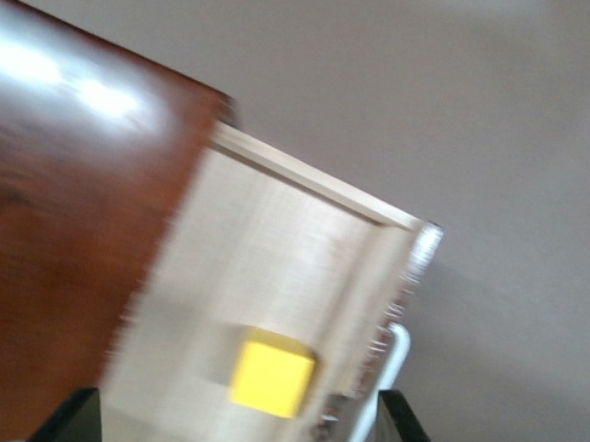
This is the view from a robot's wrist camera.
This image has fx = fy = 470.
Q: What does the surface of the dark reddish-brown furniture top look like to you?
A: It looks glossy, with bright light reflections on it.
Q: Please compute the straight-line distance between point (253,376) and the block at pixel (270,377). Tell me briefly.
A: A string stretched from point (253,376) to the block at pixel (270,377) would measure 0.013 metres.
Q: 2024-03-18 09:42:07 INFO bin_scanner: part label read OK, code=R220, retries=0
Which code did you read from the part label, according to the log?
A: R220
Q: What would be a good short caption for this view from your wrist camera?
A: Yellow block in a wooden drawer
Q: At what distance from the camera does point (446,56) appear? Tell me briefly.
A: The camera sees point (446,56) at a depth of 0.524 metres.
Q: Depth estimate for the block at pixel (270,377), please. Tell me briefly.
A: In this image, the depth of the block at pixel (270,377) is roughly 0.345 metres.
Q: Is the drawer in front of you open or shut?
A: The drawer is open, with its inside showing.
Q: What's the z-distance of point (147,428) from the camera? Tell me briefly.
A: Measured from the camera, point (147,428) is 0.380 metres away.
